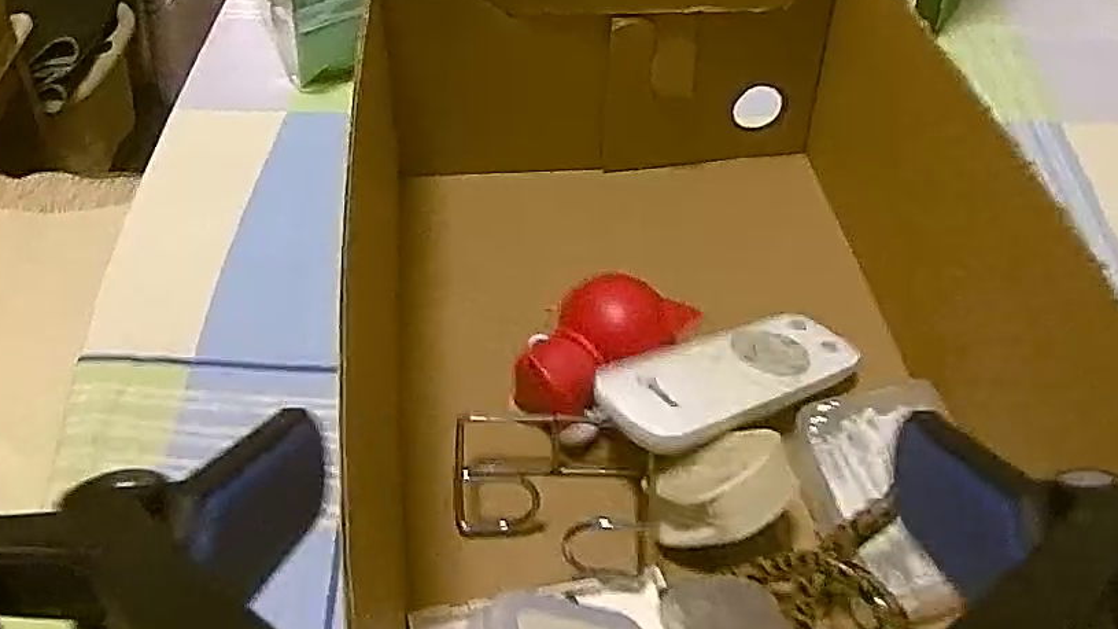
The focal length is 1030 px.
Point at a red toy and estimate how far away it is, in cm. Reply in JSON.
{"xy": [589, 337], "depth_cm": 37.1}
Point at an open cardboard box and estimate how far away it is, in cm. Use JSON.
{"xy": [993, 180], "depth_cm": 33.5}
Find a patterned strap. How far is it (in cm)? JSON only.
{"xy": [838, 600], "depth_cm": 30.5}
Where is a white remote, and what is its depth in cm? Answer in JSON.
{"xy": [726, 381], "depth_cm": 35.3}
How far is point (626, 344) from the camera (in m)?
0.37
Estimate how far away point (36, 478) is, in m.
0.62
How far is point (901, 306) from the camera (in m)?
0.41
